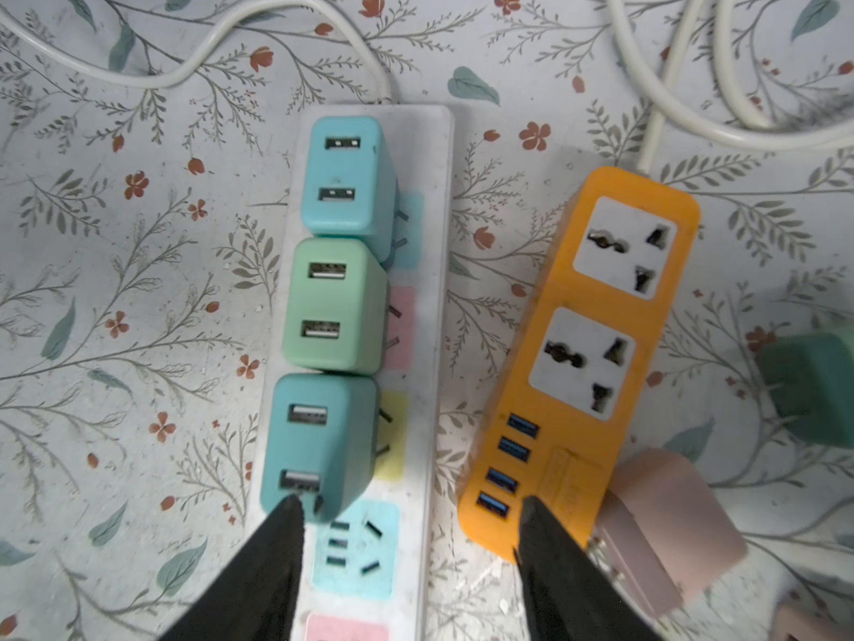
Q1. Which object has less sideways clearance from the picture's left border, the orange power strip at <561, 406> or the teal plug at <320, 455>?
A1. the teal plug

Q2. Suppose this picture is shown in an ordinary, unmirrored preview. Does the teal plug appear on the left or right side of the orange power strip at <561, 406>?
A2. left

